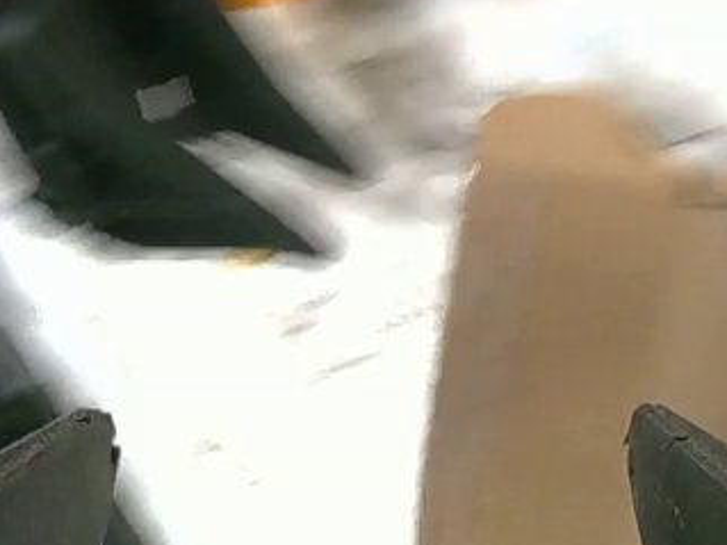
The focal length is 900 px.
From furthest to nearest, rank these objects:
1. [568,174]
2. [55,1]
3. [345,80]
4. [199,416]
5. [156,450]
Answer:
[156,450] > [199,416] > [345,80] > [55,1] > [568,174]

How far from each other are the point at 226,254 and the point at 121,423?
0.281 m

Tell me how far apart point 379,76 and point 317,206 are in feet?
0.216

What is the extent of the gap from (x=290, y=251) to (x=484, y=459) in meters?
0.131

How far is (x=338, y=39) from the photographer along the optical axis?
1.282ft

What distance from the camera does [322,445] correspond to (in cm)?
40.8

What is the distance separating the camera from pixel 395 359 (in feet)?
1.218

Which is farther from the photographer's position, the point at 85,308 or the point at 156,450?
the point at 85,308

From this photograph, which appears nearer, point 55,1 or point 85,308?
point 55,1

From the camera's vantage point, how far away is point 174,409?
49.6cm

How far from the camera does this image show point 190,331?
48.2 centimetres

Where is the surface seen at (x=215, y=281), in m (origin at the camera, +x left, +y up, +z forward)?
(0.076, -0.005, 0.464)

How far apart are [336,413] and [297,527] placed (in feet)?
0.215

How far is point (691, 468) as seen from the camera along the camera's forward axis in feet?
0.379

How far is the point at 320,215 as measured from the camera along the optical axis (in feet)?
1.321

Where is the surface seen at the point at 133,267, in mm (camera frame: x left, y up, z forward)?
(132, 2, 523)

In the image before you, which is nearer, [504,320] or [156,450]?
[504,320]

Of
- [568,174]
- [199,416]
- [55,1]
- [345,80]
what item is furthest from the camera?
[199,416]

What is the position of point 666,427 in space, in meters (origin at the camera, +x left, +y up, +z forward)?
(-0.045, -0.023, 0.131)

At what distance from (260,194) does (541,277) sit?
0.129 metres

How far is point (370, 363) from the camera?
0.383 m

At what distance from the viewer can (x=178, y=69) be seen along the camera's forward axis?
289 mm

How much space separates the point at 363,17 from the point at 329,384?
6.26 inches
